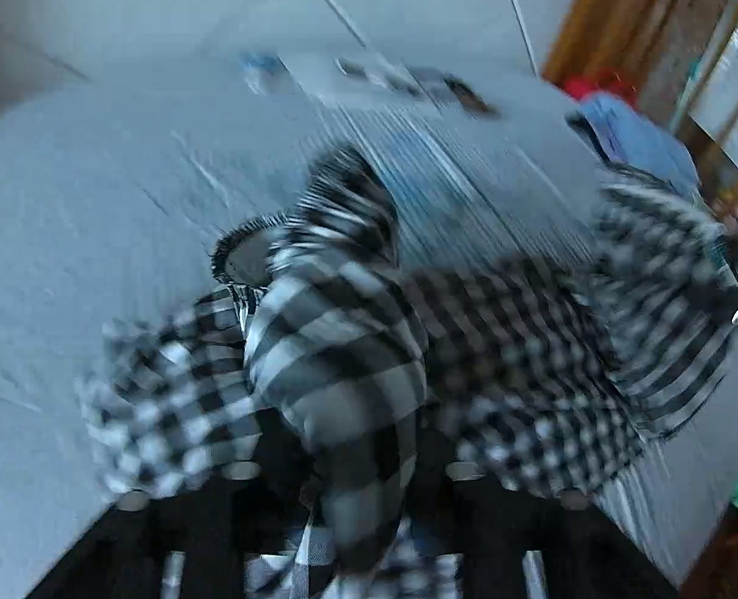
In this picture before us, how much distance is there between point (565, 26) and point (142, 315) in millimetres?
1256

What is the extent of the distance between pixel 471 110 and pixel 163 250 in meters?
0.538

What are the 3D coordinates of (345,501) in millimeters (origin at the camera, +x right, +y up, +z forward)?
(-5, -52, 86)

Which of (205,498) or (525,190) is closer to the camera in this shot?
(205,498)

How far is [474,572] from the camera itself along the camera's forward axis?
0.154 ft

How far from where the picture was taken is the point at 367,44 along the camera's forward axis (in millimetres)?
759

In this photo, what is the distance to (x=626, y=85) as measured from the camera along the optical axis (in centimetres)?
84.2

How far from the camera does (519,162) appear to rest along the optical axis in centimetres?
51.2

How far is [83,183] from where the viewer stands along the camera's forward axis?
0.320 meters

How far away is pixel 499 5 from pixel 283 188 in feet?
2.925

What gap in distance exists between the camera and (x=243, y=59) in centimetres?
53.7

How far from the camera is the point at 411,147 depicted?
464 mm

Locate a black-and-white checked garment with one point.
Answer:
[347, 352]

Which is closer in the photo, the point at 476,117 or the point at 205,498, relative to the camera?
the point at 205,498

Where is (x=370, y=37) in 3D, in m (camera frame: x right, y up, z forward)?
(0.014, 0.635, 0.749)

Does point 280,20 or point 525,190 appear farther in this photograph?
point 280,20

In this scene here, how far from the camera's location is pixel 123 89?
0.434 m

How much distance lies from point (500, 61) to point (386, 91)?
0.634m

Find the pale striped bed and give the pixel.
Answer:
(11, 273)
